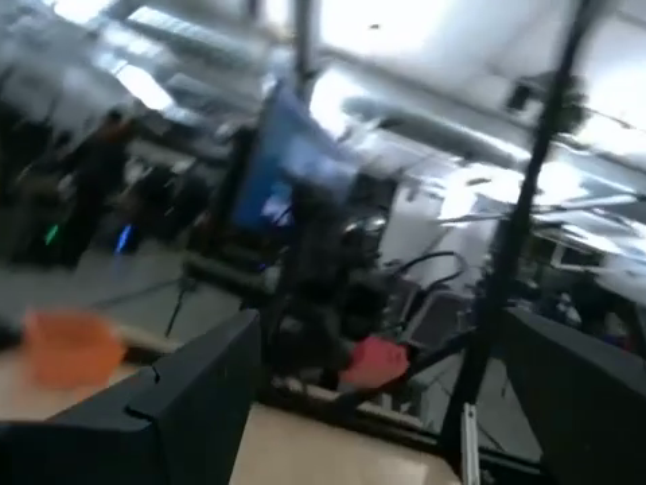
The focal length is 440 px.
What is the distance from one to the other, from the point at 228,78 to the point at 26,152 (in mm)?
2175

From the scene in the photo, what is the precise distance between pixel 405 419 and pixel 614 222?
5.001 meters

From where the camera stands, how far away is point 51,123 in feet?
14.600

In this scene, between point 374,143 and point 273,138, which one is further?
point 374,143

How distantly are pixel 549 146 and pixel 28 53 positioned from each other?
5093mm

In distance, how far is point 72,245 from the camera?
15.274 feet

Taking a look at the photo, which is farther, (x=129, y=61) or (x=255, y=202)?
(x=129, y=61)

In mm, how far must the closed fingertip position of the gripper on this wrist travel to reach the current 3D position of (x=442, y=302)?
1876

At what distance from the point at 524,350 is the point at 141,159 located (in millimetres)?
5319

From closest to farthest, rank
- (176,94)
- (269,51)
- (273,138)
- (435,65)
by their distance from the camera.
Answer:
(273,138), (435,65), (269,51), (176,94)

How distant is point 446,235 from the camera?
16.530 feet

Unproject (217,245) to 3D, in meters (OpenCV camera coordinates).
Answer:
(-0.315, 0.011, 1.318)

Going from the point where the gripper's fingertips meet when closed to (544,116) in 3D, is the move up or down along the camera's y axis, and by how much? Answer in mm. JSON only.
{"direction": "up", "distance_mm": 245}

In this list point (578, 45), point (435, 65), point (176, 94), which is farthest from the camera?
point (176, 94)

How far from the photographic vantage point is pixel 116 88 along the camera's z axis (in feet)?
15.593

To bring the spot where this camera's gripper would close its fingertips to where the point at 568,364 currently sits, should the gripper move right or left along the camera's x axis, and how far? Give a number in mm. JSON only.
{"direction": "right", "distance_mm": 31}

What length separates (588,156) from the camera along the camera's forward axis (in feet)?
14.351

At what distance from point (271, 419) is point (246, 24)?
435.5cm

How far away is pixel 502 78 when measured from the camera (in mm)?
4027

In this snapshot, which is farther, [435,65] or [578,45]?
[435,65]

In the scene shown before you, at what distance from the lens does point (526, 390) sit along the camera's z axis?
0.298 feet

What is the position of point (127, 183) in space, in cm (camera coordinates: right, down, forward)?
(-216.3, -64.7, 489.2)

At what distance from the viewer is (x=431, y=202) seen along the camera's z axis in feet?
16.543

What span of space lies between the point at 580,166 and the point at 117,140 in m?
5.010

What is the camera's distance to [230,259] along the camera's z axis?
4.438 feet

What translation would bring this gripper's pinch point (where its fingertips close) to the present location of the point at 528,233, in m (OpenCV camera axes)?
(0.358, -0.036, 0.666)

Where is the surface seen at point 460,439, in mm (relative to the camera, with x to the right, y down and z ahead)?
(248, 354, 765)
